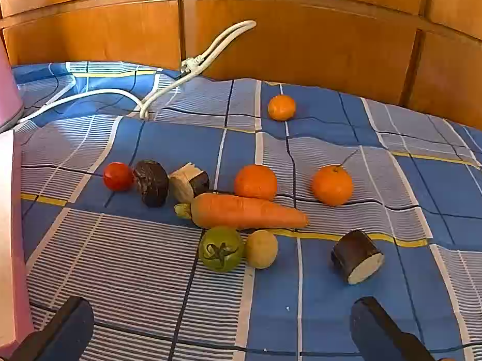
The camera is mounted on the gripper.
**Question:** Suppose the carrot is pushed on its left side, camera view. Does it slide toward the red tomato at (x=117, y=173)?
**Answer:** no

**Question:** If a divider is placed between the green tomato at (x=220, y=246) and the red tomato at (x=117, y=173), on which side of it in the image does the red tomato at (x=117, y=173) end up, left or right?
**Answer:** left

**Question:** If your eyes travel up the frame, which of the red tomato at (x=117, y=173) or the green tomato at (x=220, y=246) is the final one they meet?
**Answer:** the red tomato

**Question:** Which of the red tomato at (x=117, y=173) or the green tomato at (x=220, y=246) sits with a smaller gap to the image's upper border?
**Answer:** the red tomato

